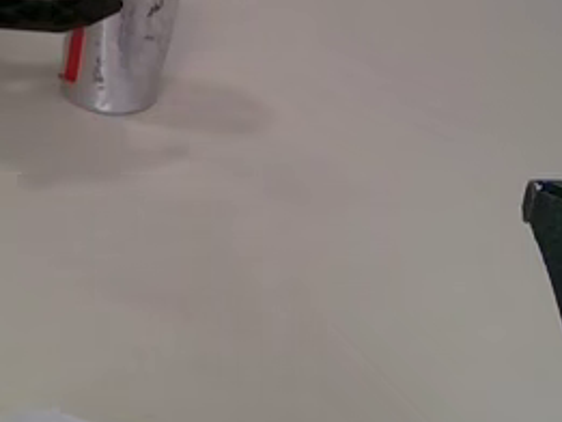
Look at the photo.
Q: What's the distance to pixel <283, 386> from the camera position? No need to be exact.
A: 31 cm
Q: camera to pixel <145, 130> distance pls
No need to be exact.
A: 42 cm
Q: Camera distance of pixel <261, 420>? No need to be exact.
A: 29 cm
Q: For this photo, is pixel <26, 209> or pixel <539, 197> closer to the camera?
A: pixel <539, 197>
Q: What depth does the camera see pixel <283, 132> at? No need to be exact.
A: 44 cm
